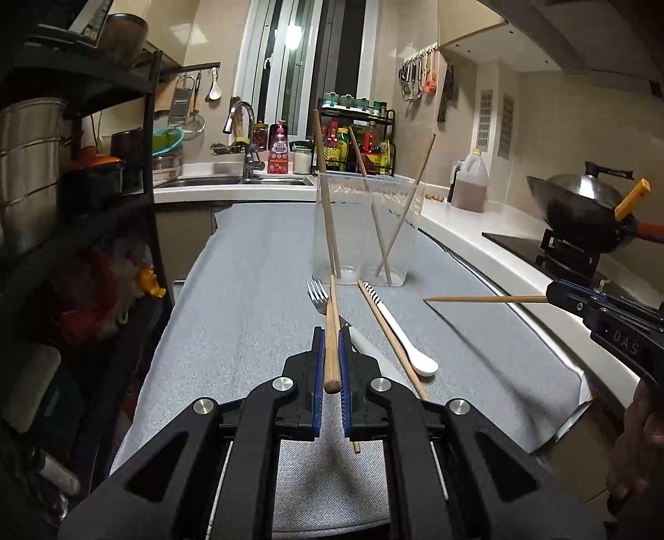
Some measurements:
1. Could you estimate how far the wooden chopstick @ (332,328) is from the camera?
about 13.6 cm
2. In this picture, how far from the camera is the loose chopstick @ (390,337)?
about 26.6 cm
3. Camera-to-point at (350,73) range?
about 116.2 cm
4. For this image, determine the depth of the grey mat @ (233,299).
about 30.2 cm
5. In this photo, does the fork @ (318,296) lie less than 80 cm from the point the shot was taken from? Write 1 for yes and 0 for no.
1
